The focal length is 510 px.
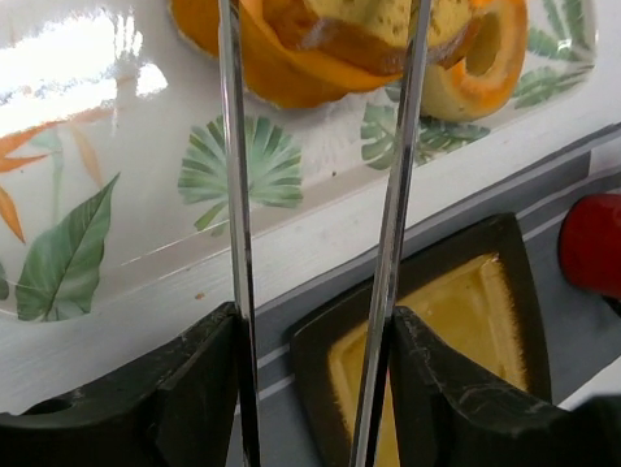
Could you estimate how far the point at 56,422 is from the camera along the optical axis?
6.4 cm

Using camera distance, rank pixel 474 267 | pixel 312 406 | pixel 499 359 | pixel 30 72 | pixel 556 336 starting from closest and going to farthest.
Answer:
pixel 30 72, pixel 312 406, pixel 474 267, pixel 499 359, pixel 556 336

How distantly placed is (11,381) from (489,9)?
0.326 meters

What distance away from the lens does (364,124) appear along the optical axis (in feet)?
1.031

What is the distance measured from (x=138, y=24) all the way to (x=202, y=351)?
0.199 metres

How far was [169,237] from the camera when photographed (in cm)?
26.8

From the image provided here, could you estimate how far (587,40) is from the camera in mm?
391

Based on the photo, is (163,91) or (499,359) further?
(499,359)

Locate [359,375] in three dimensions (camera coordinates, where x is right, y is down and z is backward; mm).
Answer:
(32, 92, -325)

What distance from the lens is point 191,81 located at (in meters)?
0.264

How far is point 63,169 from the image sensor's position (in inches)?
9.52

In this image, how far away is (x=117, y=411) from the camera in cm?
7.2

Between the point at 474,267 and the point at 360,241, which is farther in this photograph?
the point at 474,267

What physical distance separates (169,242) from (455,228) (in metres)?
0.190

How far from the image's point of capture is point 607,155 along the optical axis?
0.417 meters

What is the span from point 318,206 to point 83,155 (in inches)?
5.07

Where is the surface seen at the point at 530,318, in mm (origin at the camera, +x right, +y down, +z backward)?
(170, 65, -382)

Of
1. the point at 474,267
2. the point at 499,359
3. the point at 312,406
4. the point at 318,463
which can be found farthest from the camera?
the point at 499,359

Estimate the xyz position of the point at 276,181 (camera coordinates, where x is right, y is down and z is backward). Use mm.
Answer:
(-19, -29, -291)

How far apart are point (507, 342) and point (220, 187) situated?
25.2cm

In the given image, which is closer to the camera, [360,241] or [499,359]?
[360,241]

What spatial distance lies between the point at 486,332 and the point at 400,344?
0.289 meters

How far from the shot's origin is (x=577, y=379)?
0.452 metres
